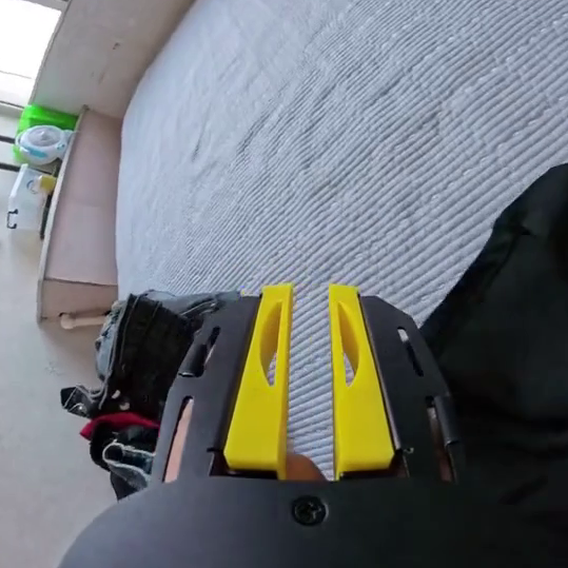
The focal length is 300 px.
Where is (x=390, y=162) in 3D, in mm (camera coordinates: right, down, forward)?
(111, -129, 286)

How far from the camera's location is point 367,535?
1.61 inches

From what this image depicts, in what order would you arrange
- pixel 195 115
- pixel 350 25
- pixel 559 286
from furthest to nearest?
pixel 195 115 → pixel 350 25 → pixel 559 286

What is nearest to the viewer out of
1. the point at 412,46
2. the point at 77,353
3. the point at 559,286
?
the point at 559,286

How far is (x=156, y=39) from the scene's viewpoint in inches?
46.50

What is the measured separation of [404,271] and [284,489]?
0.816ft

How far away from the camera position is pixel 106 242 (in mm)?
1128

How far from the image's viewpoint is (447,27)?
0.237m

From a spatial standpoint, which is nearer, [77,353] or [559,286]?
[559,286]

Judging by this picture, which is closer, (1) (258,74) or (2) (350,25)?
(2) (350,25)

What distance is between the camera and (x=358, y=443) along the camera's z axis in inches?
2.49

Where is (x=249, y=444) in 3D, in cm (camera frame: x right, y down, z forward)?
(-0.9, 3.8, 6.5)

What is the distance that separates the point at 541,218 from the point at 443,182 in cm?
9.8

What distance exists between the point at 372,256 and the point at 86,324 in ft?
4.308

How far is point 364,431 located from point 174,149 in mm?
848

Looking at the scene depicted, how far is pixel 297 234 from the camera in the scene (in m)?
0.371

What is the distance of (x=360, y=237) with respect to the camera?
305 mm

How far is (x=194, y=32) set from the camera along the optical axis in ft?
2.914

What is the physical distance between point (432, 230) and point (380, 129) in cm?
13.9

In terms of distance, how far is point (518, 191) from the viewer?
191 mm

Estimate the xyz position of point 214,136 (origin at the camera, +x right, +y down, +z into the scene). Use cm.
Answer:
(-15.4, -31.0, 58.0)

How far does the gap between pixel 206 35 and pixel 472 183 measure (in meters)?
1.038

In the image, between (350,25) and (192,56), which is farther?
(192,56)
